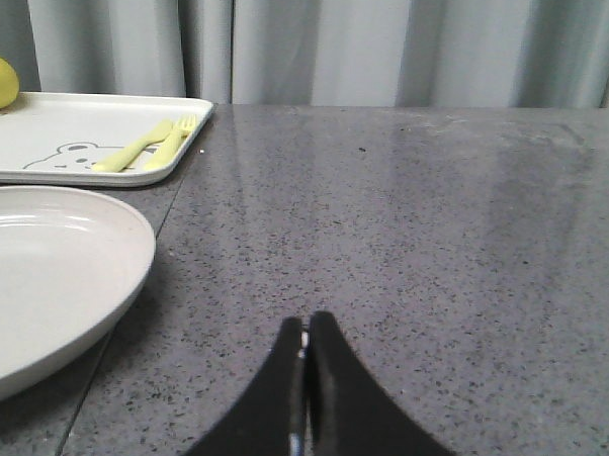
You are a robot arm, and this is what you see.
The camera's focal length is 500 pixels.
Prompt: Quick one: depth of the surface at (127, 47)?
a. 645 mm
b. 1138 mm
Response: a. 645 mm

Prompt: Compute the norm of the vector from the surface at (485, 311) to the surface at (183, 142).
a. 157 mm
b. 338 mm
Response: b. 338 mm

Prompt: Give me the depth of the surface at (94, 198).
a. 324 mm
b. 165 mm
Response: a. 324 mm

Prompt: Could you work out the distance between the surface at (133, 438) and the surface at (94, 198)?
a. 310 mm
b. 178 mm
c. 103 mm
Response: b. 178 mm

